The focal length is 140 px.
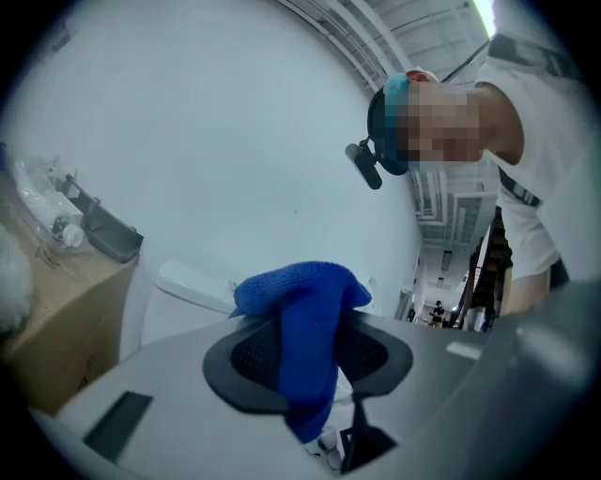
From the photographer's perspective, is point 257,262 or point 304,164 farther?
point 304,164

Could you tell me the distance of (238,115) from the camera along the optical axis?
39.5cm

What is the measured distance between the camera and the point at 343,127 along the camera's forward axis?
2.460ft

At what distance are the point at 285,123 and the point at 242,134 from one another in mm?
216

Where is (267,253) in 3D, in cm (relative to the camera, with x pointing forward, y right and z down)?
(51.1, -12.7, 5.3)

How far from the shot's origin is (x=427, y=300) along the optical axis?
195.05 inches

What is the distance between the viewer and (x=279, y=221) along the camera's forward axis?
0.535 metres

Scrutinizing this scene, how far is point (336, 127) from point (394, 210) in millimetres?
1033

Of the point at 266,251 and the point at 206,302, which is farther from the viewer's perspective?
the point at 266,251

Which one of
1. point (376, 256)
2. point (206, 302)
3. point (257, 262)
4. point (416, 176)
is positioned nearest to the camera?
point (206, 302)

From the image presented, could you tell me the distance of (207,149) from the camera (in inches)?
14.12

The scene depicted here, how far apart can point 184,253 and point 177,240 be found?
43 mm

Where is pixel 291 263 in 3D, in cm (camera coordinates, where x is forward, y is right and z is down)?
(56.5, -4.1, 10.0)

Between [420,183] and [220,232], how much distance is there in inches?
89.29

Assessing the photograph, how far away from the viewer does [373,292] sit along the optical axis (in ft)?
3.146

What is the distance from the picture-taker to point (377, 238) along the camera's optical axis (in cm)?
106.2

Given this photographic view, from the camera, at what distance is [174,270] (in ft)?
0.756

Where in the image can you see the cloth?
(305, 320)
